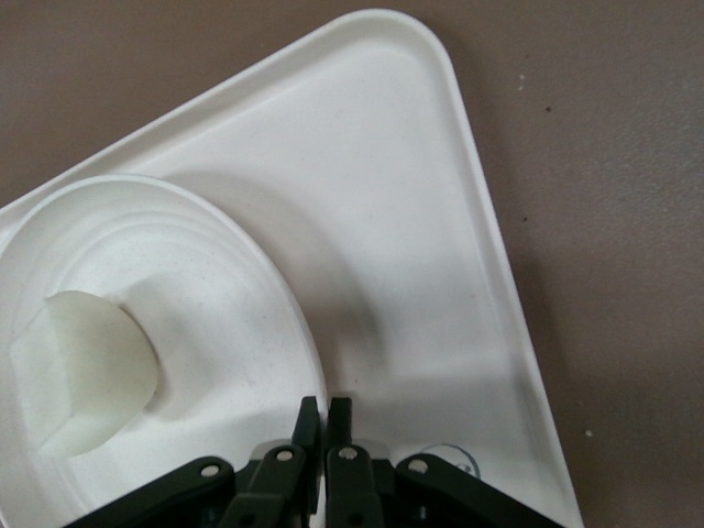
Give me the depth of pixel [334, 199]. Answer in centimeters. 16.4
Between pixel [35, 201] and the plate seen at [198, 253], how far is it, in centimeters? 11.8
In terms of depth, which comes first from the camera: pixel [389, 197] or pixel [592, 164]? pixel [592, 164]
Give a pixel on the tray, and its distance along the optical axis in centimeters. [417, 220], 15.1 cm
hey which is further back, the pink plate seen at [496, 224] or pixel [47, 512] not in view
